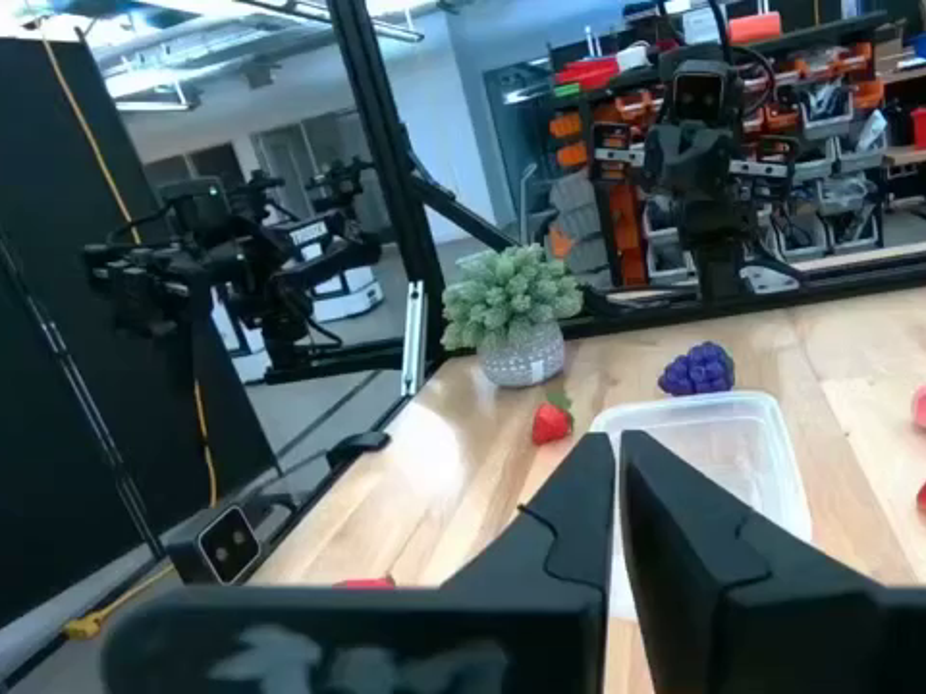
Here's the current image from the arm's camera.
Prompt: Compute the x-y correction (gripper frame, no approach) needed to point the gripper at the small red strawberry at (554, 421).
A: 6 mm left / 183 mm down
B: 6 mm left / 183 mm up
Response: A

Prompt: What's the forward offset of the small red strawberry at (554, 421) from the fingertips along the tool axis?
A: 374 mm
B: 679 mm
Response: A

